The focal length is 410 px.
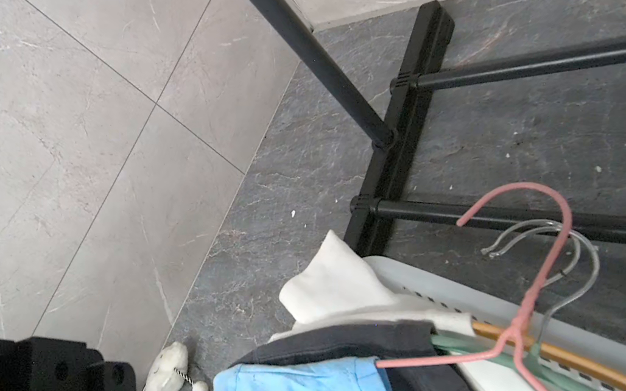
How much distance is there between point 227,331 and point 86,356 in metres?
0.432

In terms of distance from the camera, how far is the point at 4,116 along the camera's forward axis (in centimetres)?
48.5

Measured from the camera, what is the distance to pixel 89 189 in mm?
575

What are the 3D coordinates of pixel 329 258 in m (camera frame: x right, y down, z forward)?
(0.011, 0.052, 0.364)

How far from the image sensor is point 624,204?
378mm

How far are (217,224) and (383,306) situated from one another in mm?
492

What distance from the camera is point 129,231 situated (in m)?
0.629

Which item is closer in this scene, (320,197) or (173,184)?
(320,197)

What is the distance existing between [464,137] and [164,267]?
19.62 inches

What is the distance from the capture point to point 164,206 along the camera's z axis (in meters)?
0.669

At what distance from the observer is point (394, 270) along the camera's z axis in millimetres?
335

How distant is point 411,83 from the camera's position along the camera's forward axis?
0.522 metres

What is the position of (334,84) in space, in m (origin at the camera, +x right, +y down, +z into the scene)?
(0.016, -0.104, 0.426)

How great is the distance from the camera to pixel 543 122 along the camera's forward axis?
1.468 ft

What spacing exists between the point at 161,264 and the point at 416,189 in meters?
0.438

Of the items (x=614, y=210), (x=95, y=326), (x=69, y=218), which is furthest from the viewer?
(x=95, y=326)

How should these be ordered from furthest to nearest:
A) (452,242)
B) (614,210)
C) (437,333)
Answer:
1. (452,242)
2. (614,210)
3. (437,333)

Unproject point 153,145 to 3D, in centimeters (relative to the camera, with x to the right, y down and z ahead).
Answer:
(-26.7, -7.7, 64.1)

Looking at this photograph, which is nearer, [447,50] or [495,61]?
[495,61]

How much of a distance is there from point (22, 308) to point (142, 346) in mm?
210

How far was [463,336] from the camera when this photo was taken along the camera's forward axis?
27.6 centimetres

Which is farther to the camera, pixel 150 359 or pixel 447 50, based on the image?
pixel 150 359

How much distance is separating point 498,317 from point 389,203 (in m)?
0.196
